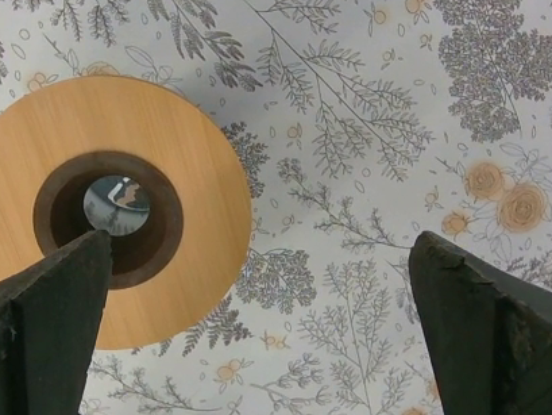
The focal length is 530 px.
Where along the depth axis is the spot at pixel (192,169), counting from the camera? 21.9 cm
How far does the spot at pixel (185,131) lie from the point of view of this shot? 21.4 cm
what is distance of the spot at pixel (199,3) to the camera 33.1 cm
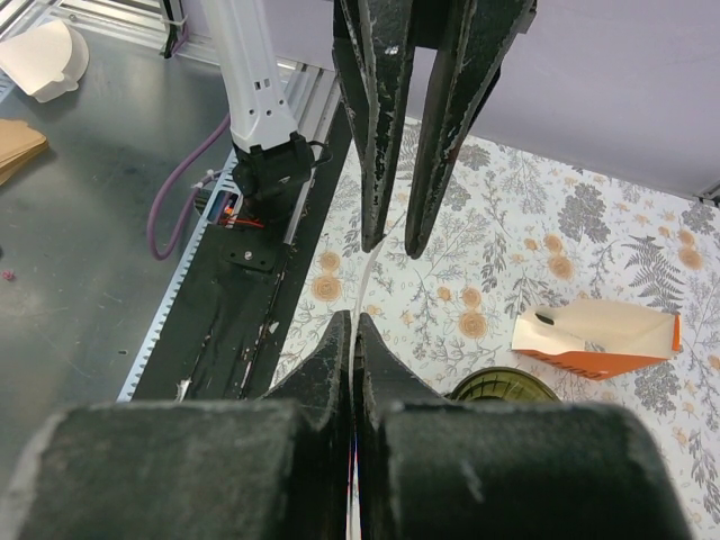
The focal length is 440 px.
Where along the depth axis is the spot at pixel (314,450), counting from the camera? 4.5 cm
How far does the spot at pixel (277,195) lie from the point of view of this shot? 54.8 cm
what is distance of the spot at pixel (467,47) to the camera 10.3 cm
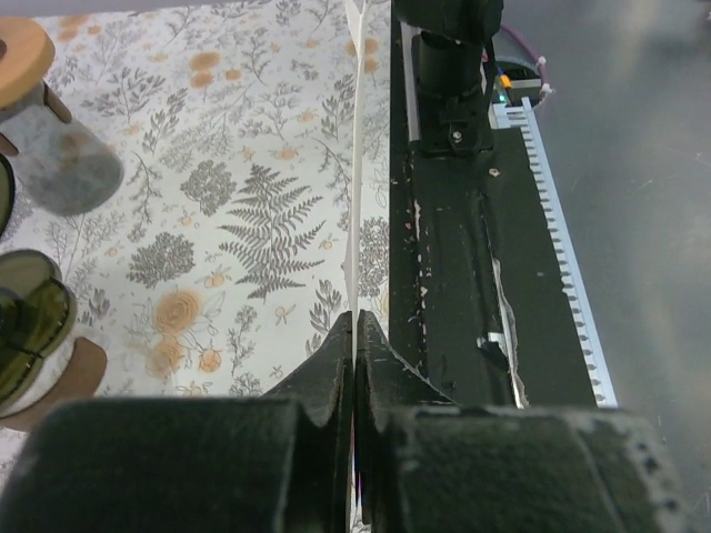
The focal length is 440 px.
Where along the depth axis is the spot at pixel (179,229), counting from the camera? 41.2 cm
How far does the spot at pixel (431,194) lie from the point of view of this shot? 40.3 cm
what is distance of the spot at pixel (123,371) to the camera 34.2 cm
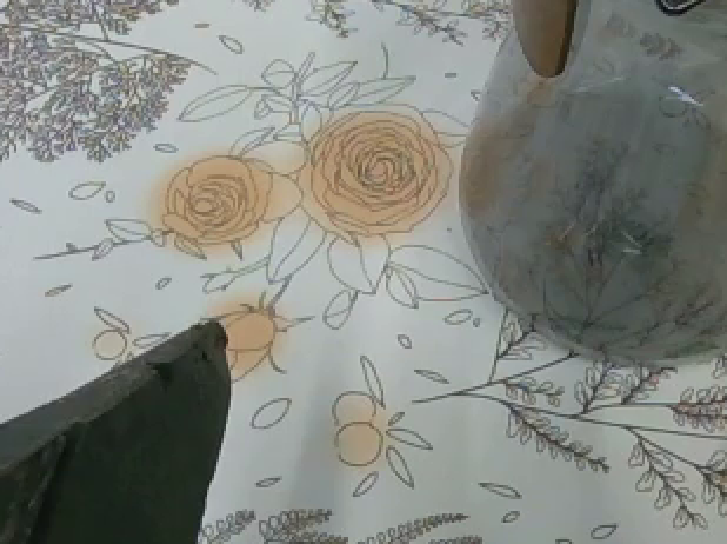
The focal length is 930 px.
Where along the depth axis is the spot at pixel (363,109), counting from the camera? 25.1 cm
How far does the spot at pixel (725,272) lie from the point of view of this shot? 18.3 cm
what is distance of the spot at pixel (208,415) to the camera 14.4 cm
